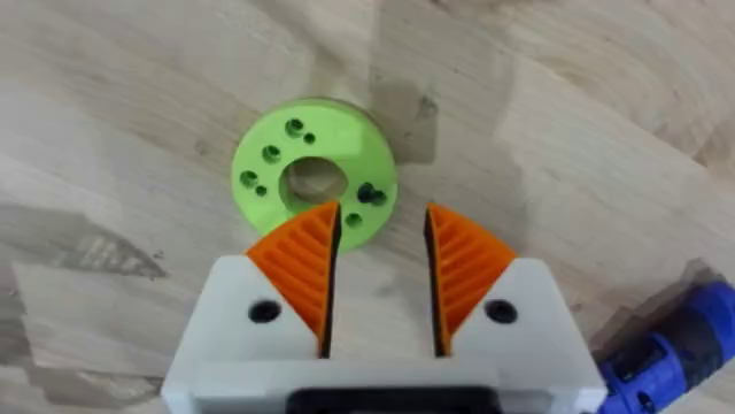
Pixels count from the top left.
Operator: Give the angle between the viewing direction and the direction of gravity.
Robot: 28°
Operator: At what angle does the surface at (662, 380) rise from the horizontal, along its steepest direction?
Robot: 21°
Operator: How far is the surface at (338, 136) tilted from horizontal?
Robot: 4°
